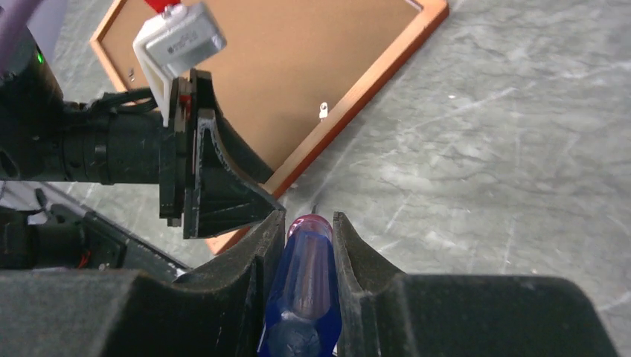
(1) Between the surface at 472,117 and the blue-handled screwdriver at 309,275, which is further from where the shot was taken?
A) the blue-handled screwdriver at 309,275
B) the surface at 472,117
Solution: B
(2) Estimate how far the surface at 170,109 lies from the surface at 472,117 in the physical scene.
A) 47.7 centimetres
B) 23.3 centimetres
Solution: B
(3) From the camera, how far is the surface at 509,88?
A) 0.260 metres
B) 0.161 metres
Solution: A
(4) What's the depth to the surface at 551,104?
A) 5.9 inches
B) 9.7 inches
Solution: B
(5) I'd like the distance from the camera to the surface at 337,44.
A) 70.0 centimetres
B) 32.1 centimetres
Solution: B
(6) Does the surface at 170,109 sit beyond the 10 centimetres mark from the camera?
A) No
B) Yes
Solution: B
